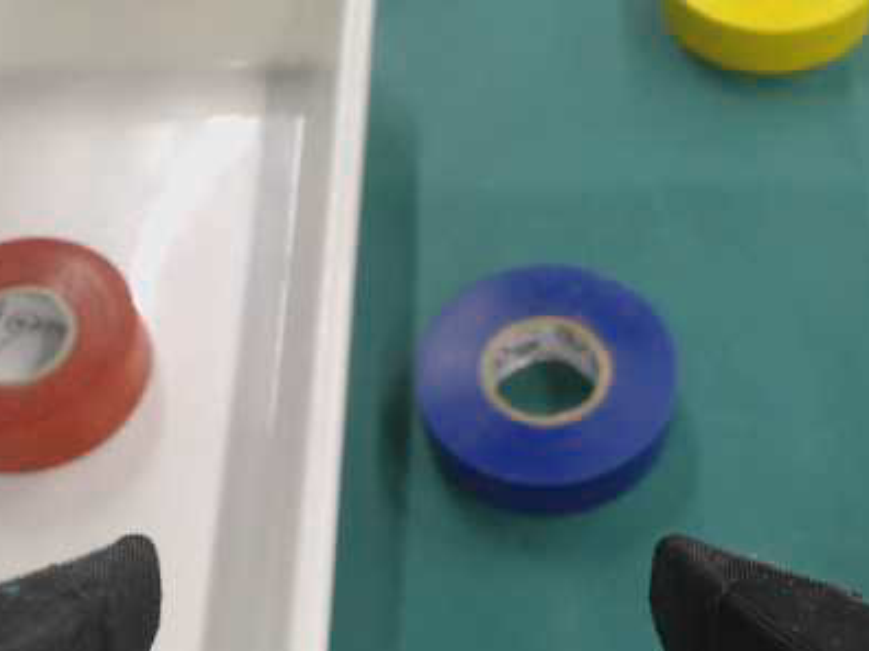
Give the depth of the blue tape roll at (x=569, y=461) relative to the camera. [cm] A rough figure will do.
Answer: The depth is 39 cm.
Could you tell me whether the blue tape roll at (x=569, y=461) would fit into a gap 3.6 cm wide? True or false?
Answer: False.
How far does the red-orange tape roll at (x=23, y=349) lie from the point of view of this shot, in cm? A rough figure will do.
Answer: Roughly 43 cm.
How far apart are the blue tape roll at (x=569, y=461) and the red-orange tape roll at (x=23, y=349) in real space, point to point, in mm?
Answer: Roughly 175 mm in a straight line.
